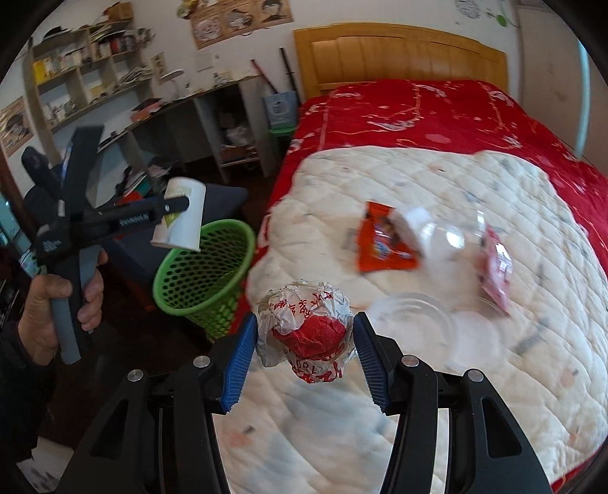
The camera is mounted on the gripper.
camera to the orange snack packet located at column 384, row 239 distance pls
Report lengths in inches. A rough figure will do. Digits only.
11
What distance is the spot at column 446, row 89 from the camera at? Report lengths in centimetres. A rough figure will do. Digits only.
100
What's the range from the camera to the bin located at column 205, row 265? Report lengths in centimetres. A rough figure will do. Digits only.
62
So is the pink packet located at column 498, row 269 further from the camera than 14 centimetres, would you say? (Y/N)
Y
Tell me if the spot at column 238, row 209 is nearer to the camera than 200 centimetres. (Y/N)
Y
